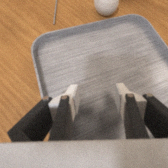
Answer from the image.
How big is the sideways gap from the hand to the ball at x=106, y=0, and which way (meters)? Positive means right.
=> +0.014
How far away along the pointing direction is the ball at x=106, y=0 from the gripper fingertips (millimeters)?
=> 83
